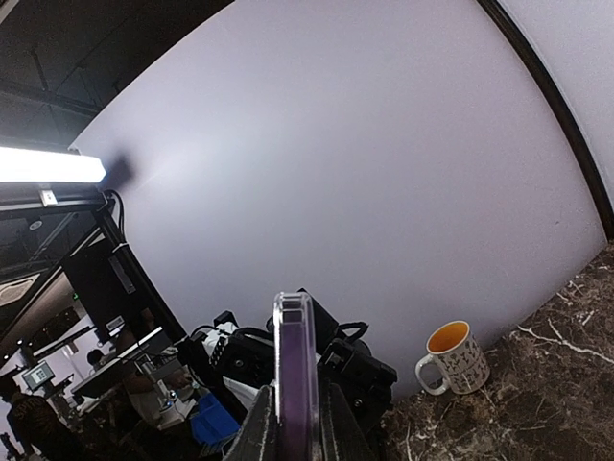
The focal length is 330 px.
If you stretched a string from the phone at 295,370 straight to point 565,76, how long would it be in cm? -> 79.6 cm
Which object lies further away from the lens, the phone at 295,370 or point 405,167? -> point 405,167
Taking 100 cm as the threshold, is point 440,54 beyond it from the camera? -> nope
Are the camera and point 565,76 more than 20 cm apart? -> yep
What depth would a depth sensor at the camera report for point 565,288 in cm? -> 54.1 cm
How much distance separates the camera from point 243,152 in cm? -> 63.7 cm
Please tell me the depth of point 86,27 as seen from the camera. Give it in cm. -> 197.2 cm
Estimate the distance from the camera to point 132,59. Give it in cm. -> 266.7 cm
